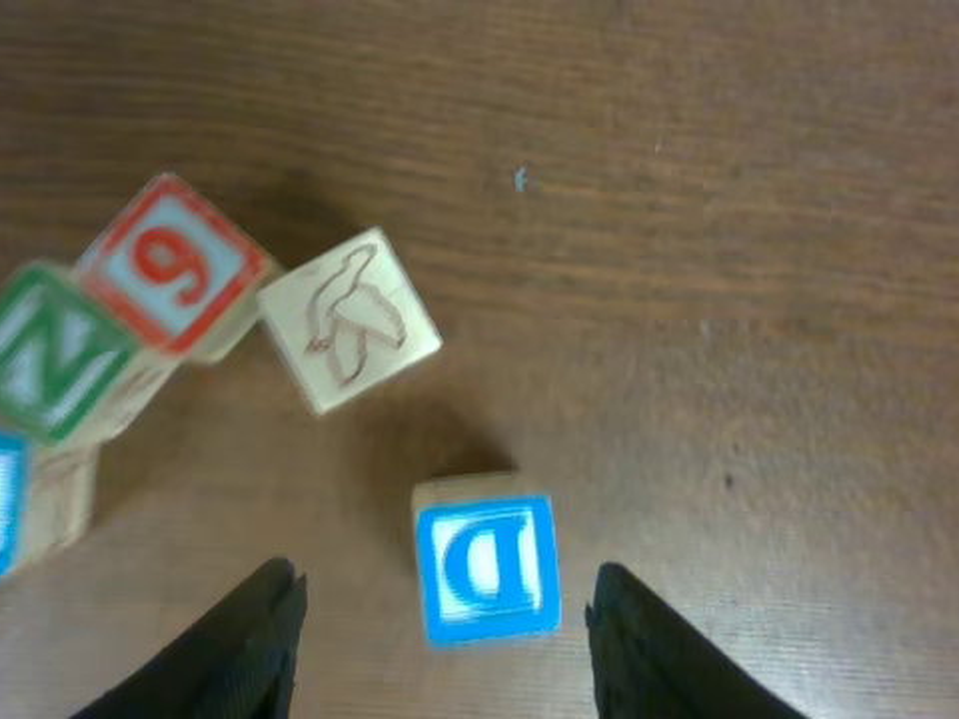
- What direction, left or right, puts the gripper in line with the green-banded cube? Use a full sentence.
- From the hand's current position, the green-banded cube is to the left.
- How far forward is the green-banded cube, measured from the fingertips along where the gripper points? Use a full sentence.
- Looking down the gripper's axis, the fingertips are behind the green-banded cube by 2.1 inches.
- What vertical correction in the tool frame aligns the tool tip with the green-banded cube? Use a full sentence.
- According to the wrist camera, the green-banded cube sits relative to the claw's center line at 0.5 inches up.
